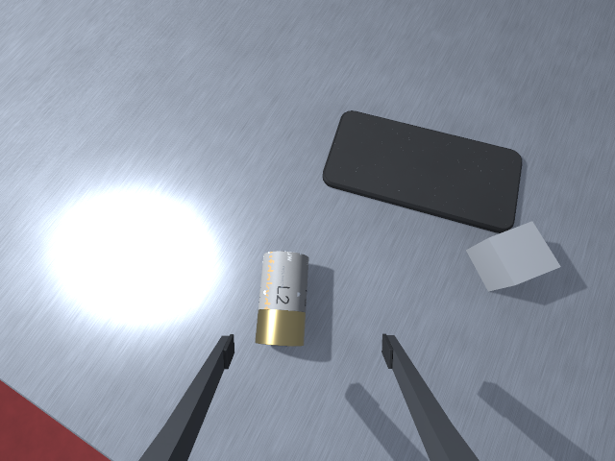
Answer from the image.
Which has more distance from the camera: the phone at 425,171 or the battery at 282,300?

The phone, it's more distant.

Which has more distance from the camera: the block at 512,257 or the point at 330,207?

The point at 330,207, it's more distant.

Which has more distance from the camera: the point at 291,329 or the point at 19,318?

The point at 19,318, it's more distant.

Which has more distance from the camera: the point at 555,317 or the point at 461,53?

The point at 461,53, it's more distant.

